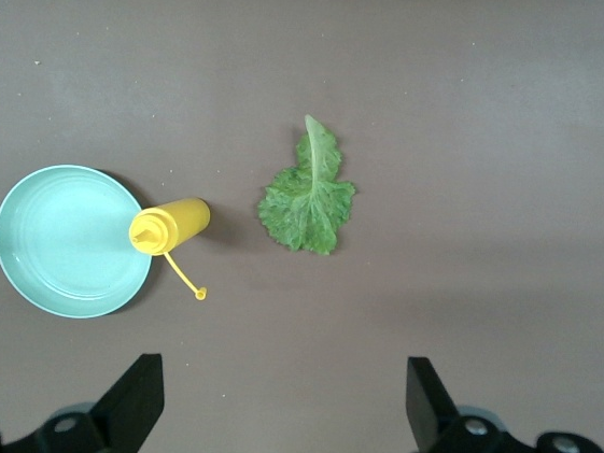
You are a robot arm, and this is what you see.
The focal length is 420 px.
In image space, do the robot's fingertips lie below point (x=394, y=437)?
No.
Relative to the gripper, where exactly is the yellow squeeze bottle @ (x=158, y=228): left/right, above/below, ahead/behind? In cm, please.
That's 13.5 cm to the left, 2.0 cm up and 23.2 cm forward.
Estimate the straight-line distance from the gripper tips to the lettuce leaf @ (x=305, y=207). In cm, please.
37.0 cm, roughly.
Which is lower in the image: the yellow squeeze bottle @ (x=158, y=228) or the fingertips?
The fingertips are lower in the image.
